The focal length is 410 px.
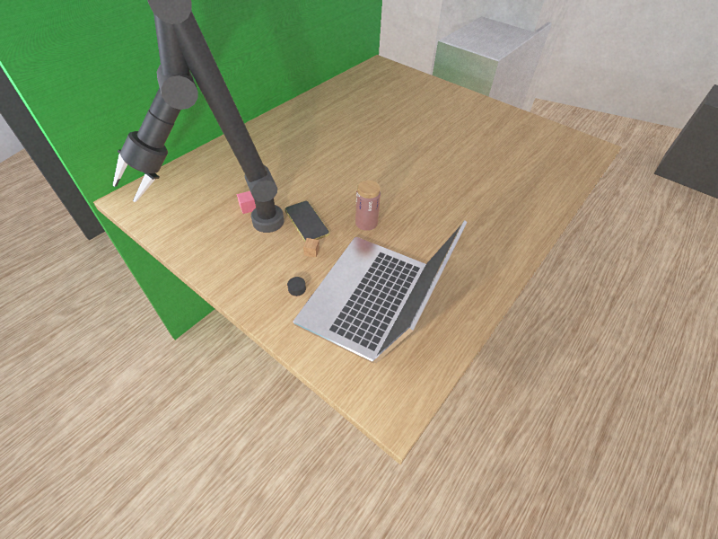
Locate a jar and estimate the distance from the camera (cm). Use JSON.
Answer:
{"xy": [367, 205], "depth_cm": 103.6}

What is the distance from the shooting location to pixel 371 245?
1062 millimetres

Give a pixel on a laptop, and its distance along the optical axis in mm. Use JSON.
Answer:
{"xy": [372, 297], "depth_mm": 955}

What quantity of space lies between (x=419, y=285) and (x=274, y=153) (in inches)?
28.53

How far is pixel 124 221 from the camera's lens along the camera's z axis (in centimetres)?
110.7

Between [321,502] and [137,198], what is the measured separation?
3.641 ft

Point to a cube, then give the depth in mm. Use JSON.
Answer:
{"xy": [246, 202], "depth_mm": 1115}

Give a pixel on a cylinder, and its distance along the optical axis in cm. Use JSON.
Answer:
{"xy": [296, 286], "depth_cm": 96.0}

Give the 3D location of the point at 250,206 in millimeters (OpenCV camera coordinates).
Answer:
(-300, -176, 1130)

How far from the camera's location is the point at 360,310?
932mm

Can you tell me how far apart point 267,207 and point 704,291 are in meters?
2.17

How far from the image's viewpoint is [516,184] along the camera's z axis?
126.3 centimetres

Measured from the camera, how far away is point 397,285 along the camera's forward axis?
38.61 inches

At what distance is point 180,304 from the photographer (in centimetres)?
164.8

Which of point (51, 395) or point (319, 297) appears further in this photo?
point (51, 395)

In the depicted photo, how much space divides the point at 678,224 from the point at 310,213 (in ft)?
7.42

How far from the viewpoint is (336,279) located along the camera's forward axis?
987 mm

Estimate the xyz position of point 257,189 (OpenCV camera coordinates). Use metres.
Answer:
(-0.246, -0.194, 0.982)

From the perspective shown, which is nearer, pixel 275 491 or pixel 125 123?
pixel 125 123

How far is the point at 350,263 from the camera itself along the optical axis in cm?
102.1

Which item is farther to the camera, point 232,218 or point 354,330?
point 232,218
